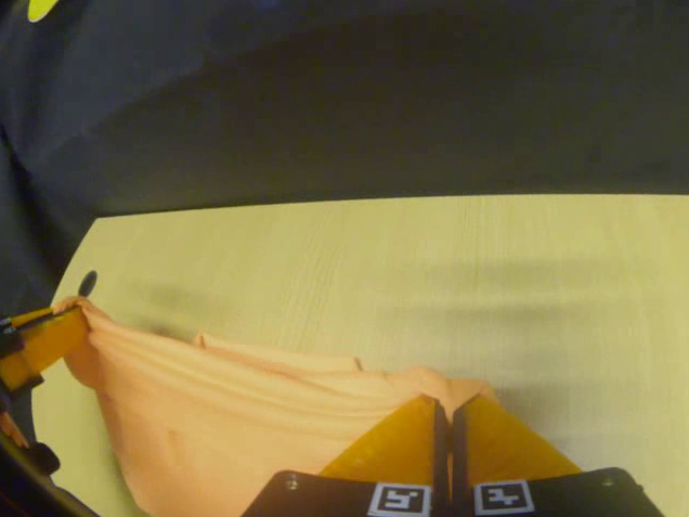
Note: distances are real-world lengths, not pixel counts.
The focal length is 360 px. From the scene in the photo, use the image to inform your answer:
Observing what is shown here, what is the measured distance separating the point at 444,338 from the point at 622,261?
15.8 centimetres

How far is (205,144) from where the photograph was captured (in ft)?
1.118

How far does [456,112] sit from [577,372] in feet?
0.773

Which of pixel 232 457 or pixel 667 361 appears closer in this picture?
pixel 667 361

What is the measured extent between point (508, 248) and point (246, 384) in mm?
238

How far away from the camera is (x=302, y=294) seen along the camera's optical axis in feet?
0.987

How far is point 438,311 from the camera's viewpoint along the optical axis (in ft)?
0.806

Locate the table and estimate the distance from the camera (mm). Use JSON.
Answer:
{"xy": [574, 307], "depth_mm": 204}

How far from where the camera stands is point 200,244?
397mm

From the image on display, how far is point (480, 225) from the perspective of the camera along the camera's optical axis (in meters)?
0.282

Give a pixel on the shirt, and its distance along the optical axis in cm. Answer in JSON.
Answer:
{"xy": [219, 427], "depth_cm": 23.0}

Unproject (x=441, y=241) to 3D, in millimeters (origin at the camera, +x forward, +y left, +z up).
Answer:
(286, -82, 17)

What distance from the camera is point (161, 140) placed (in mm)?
351

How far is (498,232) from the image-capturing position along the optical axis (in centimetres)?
27.1

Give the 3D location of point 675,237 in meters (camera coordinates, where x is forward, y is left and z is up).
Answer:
(0.194, -0.273, 0.016)

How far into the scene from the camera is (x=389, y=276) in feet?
0.926

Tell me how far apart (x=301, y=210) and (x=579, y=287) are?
0.931 ft

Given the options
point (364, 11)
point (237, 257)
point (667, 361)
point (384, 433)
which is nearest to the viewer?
point (384, 433)

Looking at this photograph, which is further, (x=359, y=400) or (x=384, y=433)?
(x=359, y=400)
